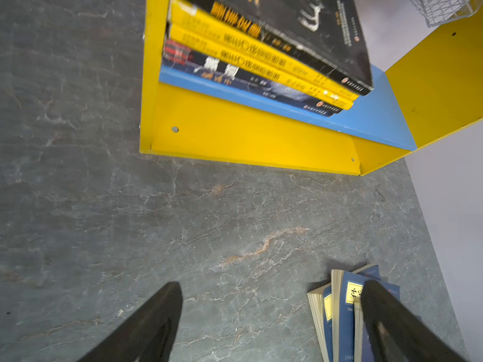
Q: From the camera's perspective, if the gripper moves sideways to knock the black book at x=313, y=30 aside, is the gripper side closest to the black book its left or right?
A: right
Q: In the camera image, with column numbers increasing leftward, does the black book have a larger or smaller column number than the gripper?
A: smaller
